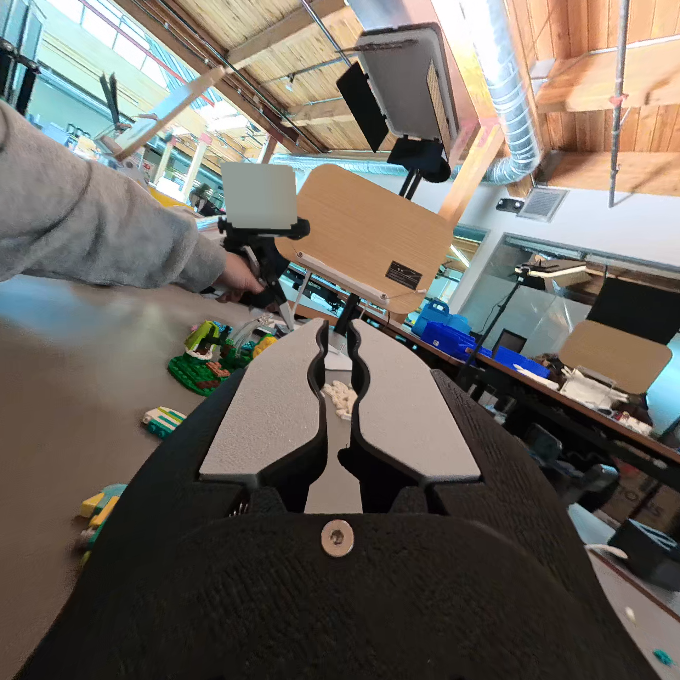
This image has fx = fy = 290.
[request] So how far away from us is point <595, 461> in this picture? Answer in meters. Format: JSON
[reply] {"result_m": 1.30}
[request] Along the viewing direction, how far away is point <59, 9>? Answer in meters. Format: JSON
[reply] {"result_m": 3.93}
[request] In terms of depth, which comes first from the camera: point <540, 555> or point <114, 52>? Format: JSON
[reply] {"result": "point <540, 555>"}
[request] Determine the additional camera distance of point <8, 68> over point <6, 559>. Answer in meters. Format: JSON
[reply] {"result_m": 0.57}
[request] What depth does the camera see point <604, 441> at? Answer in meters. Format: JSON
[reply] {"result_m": 1.27}
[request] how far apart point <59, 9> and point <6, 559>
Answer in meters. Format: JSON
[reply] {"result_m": 7.08}
